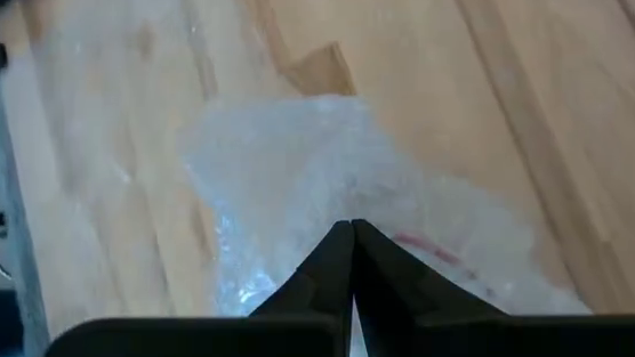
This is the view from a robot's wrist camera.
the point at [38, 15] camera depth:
32.7 centimeters.
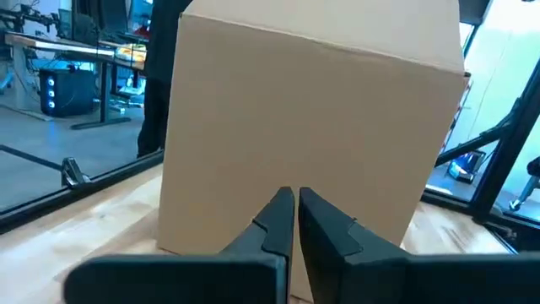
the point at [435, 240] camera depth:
50.3 centimeters.
